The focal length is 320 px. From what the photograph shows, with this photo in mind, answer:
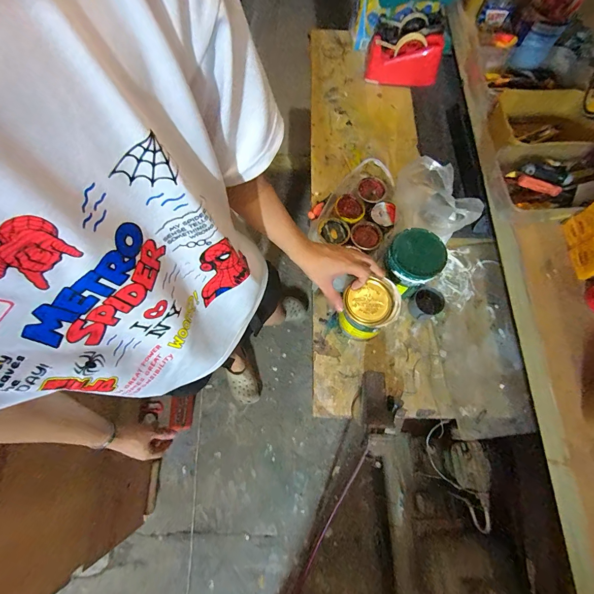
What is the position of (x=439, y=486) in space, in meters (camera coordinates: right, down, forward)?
(0.395, 0.523, 0.887)

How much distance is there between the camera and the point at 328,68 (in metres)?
1.015

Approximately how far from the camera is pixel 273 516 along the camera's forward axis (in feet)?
3.862

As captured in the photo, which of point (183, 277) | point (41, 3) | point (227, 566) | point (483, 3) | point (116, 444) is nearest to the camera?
point (41, 3)

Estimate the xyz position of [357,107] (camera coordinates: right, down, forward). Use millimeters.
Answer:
(181, -563, 957)

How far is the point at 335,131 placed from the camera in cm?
91.3

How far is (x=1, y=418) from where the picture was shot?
0.387 metres

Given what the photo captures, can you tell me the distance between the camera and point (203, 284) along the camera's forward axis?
403 mm

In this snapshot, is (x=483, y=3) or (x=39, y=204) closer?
(x=39, y=204)

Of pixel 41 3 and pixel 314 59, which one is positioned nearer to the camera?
pixel 41 3

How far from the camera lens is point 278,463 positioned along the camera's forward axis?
122.8 cm

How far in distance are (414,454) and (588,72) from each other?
42.24 inches

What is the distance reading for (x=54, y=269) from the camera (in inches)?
8.88

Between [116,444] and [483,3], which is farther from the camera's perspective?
[483,3]

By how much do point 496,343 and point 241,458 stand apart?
994 mm

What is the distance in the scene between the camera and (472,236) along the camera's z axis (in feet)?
2.631

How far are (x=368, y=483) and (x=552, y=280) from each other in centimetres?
100.5

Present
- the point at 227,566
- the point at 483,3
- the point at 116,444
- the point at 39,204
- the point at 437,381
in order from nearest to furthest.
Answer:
the point at 39,204 → the point at 116,444 → the point at 437,381 → the point at 483,3 → the point at 227,566

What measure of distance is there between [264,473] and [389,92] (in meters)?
1.374

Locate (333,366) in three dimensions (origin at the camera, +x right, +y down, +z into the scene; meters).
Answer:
(0.079, 0.152, 0.699)

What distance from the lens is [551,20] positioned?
71.9 cm

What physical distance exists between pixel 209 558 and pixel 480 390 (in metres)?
1.117

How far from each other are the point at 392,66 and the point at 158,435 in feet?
3.707
